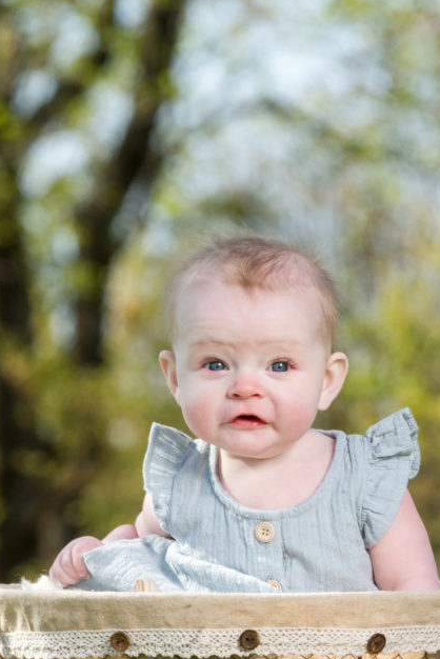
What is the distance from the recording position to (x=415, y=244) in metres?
10.8

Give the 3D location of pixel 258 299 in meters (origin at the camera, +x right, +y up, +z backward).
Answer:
(0.09, 0.07, -2.73)

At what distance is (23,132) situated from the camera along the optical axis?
10755 millimetres

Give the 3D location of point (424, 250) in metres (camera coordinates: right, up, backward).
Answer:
(1.78, 0.69, -10.74)

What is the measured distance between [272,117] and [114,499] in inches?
145

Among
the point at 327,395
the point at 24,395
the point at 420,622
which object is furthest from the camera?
the point at 24,395

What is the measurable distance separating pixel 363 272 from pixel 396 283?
0.43m

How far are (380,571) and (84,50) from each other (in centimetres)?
894

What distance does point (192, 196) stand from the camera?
11.4m

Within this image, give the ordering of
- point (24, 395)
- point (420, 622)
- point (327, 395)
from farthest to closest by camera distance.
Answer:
point (24, 395) > point (327, 395) > point (420, 622)

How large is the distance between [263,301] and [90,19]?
850 centimetres

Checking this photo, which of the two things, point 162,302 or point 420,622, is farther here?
point 162,302

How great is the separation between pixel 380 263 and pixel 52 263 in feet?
9.32

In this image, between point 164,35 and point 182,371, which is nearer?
point 182,371

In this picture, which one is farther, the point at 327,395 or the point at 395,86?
the point at 395,86

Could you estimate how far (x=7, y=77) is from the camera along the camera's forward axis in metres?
11.4

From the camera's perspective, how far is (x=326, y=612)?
233 cm

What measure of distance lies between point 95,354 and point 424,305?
2.80 meters

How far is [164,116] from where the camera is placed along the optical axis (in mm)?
11046

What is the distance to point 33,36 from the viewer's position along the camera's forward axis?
11227 mm

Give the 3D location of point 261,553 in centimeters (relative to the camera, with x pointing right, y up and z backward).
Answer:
(9, -50, -273)

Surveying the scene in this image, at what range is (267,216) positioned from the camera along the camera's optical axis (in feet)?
35.8

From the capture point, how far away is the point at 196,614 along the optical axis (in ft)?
7.67
